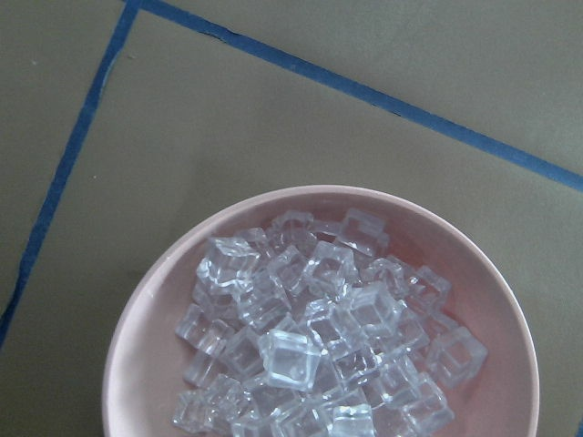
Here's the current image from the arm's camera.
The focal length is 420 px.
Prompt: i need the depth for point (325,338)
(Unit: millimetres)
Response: About 223 millimeters

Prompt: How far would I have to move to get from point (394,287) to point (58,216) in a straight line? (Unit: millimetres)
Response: About 224 millimeters

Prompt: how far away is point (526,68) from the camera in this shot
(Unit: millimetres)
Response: About 291 millimeters

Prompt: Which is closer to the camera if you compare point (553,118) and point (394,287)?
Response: Point (394,287)

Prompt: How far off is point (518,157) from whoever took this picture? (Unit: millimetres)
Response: About 293 millimeters

